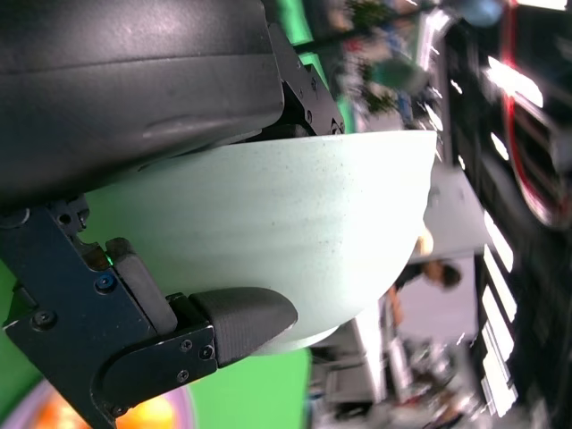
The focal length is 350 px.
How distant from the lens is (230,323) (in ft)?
0.27

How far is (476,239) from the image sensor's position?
130.5cm

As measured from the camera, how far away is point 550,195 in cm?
422.3

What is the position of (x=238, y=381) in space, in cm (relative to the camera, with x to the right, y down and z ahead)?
(-7.4, 22.5, 47.4)

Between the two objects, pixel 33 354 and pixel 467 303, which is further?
pixel 467 303

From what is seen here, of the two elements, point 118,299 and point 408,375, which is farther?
point 408,375

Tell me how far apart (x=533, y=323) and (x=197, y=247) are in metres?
6.11

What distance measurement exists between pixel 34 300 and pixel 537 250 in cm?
564.0

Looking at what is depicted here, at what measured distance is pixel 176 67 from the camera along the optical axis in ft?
0.18

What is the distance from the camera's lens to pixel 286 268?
9.7cm

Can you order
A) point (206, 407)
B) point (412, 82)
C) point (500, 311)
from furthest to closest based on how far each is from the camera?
point (500, 311)
point (412, 82)
point (206, 407)

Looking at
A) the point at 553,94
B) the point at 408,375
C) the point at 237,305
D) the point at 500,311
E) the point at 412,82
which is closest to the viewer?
the point at 237,305

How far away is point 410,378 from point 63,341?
317.7 cm

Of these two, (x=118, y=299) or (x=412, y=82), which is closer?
(x=118, y=299)

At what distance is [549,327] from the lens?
15.113 feet

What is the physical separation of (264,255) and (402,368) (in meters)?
3.04

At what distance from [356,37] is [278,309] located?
0.66m

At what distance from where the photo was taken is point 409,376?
9.201 ft

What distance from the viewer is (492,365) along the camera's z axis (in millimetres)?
4695

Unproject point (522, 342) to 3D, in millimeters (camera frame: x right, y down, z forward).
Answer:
(3241, 1796, 4884)

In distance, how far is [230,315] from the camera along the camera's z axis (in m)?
0.08

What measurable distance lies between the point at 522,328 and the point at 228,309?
19.879 feet

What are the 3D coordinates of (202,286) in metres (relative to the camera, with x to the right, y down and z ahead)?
(-0.025, 0.020, 0.096)
